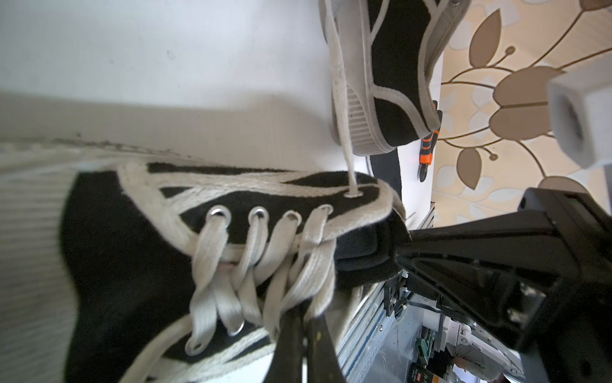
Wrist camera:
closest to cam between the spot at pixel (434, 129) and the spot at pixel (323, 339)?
the spot at pixel (323, 339)
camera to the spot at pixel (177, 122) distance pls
10.3 cm
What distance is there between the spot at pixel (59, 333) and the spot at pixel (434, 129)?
23.2 cm
